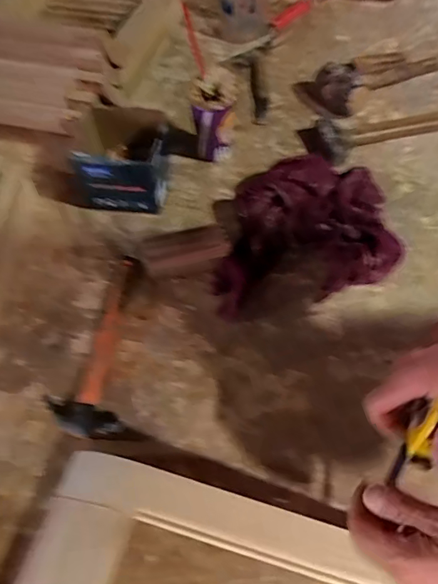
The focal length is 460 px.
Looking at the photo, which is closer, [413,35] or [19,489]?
[19,489]

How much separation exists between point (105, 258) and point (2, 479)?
34.2 cm

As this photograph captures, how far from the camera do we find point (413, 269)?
0.71 m

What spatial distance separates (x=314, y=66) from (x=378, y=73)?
0.16 m

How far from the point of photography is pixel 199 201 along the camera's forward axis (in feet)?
2.67

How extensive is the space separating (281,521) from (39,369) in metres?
0.37

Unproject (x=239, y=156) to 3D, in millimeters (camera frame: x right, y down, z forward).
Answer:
(40, -262, 886)

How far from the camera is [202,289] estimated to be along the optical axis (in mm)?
704

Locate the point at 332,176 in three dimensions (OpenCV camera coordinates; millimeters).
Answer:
(192, -196, 776)

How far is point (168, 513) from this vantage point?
463mm

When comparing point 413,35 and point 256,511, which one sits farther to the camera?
point 413,35

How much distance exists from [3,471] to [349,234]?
1.874ft

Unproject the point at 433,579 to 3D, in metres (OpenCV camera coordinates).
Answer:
(0.151, 0.202, 0.323)

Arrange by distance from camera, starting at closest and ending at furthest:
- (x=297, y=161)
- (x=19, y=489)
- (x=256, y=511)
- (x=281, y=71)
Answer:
1. (x=256, y=511)
2. (x=19, y=489)
3. (x=297, y=161)
4. (x=281, y=71)

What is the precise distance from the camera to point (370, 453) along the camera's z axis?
564mm

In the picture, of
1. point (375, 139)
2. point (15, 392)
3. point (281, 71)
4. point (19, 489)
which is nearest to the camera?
point (19, 489)

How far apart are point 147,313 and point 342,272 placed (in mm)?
296

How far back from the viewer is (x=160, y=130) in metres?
0.82

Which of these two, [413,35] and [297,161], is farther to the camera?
[413,35]

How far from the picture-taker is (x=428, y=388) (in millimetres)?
378

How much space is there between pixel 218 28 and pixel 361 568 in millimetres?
1271

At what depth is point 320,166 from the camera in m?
0.79

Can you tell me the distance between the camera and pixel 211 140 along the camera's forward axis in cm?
83.6
